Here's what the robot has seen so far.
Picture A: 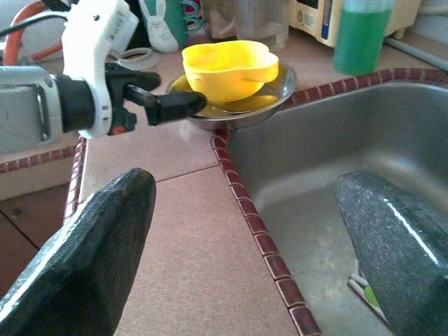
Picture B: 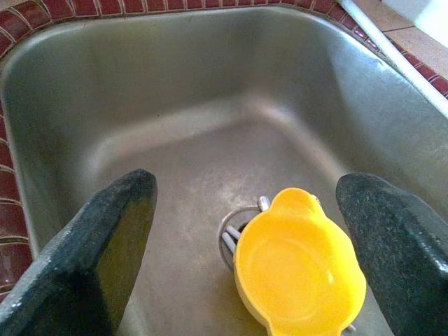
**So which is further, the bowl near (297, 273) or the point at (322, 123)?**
The point at (322, 123) is farther.

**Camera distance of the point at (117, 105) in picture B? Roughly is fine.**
Around 288 mm.

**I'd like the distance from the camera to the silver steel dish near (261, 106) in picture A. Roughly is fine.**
332 mm or so.

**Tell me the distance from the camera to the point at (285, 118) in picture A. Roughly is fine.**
Estimated at 377 mm.

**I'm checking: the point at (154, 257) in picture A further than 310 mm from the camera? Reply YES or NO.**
NO.

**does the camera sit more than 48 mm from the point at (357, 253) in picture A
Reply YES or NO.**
YES.

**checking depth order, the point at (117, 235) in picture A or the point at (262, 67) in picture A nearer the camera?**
The point at (117, 235) in picture A is nearer.

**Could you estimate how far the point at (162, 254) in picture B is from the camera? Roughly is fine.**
Estimated at 270 mm.

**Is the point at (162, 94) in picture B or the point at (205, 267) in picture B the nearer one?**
That would be the point at (205, 267) in picture B.

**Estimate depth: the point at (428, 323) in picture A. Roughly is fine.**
It's 61 mm away.

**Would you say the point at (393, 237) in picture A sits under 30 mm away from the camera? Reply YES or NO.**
NO.

